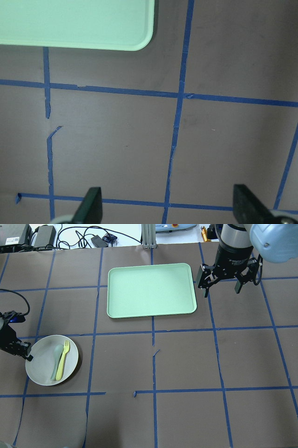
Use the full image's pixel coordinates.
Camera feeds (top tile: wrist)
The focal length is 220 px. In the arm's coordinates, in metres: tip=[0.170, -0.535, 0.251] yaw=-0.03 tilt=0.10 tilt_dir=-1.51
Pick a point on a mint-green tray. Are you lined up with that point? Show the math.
Mint-green tray: pixel (74, 24)
Where the gripper would land: (155, 115)
Gap right in the image ≈ -0.135 m
Gap up in the image ≈ 0.163 m
Image right, in the arm's axes = (cos(yaw), sin(yaw)) = (cos(-0.03), sin(-0.03)) = (1.000, -0.030)
Image up, in the arm's axes = (-sin(yaw), cos(yaw)) = (0.030, 1.000)
Move = gap right · image right + gap up · image up = -0.135 · (1.000, -0.030) + 0.163 · (0.030, 1.000) = (-0.130, 0.167) m
Goal = tip + move = (0.170, -0.535) + (-0.130, 0.167) = (0.040, -0.368) m
Distance to move = √((-0.130)² + 0.167²) = 0.212 m
Lined up (within 0.02 m)? 0.212 ≥ 0.02, so no
